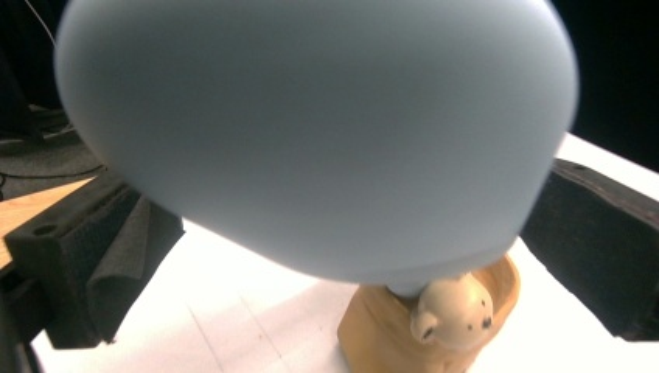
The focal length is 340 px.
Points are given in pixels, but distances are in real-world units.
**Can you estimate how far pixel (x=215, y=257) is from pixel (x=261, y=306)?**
7.0 cm

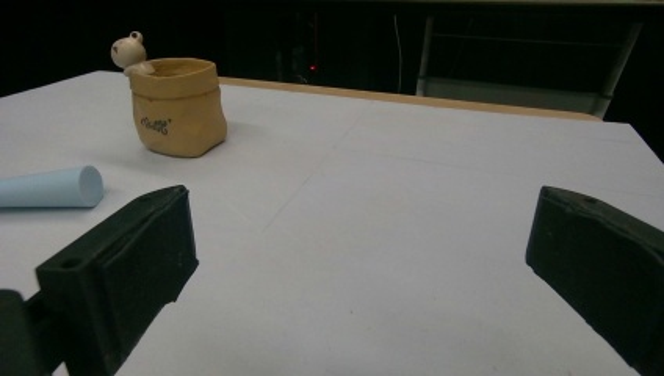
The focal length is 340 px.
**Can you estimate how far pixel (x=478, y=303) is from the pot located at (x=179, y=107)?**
27.3 cm

